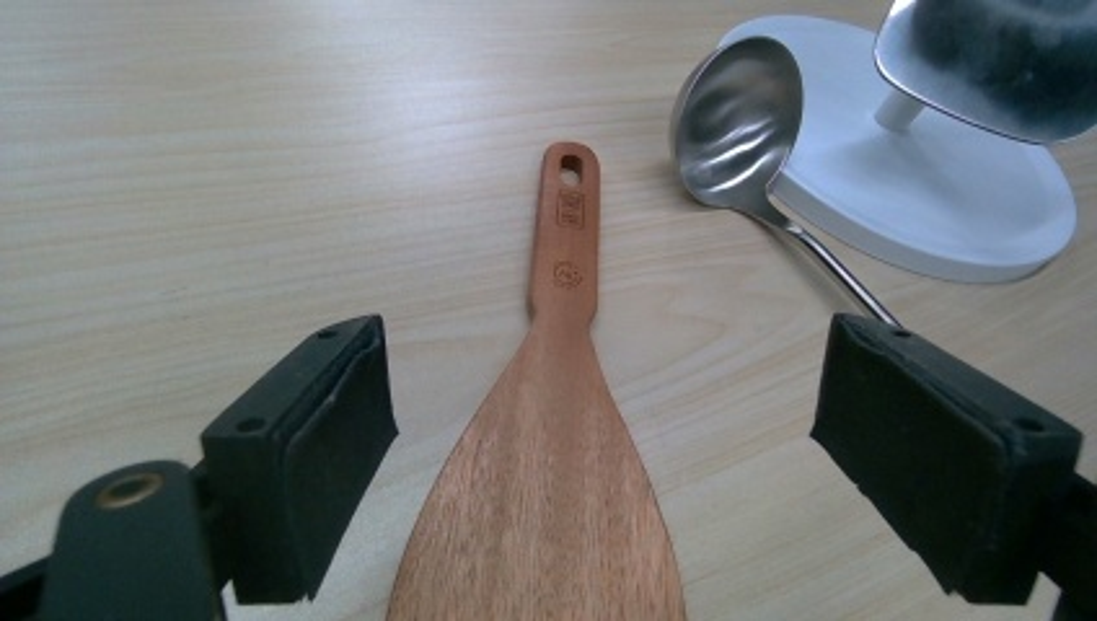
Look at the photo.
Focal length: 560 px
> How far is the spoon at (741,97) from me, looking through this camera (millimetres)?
Close to 232 mm.
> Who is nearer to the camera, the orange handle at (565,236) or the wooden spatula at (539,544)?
Looks like the wooden spatula.
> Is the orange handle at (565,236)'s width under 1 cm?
Nope
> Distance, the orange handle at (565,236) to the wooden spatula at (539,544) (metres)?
I'd say 0.11 m.
